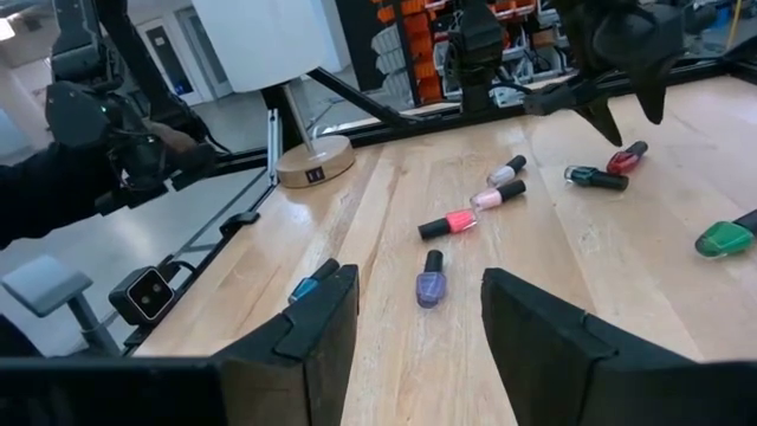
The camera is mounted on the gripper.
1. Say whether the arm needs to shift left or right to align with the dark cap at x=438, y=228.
right
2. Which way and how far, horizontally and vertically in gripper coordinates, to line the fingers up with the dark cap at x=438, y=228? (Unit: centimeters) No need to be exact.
right: 5; down: 10
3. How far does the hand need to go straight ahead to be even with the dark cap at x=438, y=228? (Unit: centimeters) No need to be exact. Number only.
28
